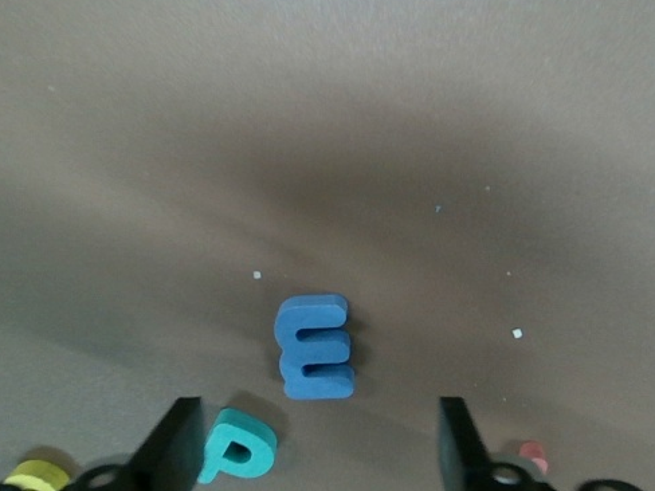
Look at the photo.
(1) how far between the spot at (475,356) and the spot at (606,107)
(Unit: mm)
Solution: 91 mm
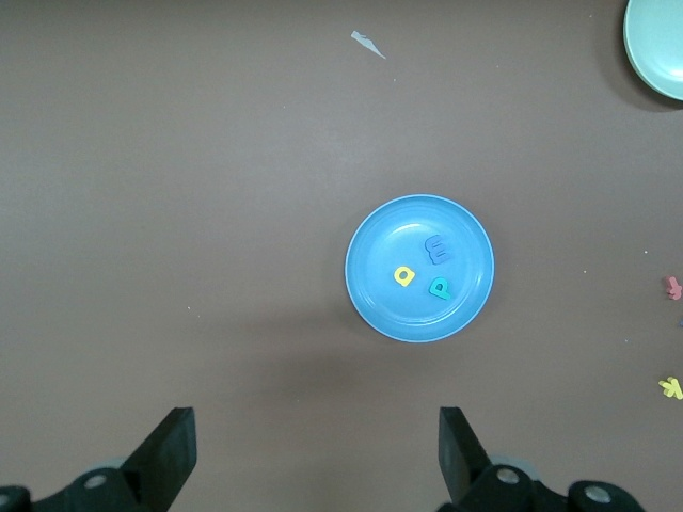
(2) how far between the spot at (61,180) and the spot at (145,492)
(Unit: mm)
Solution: 577 mm
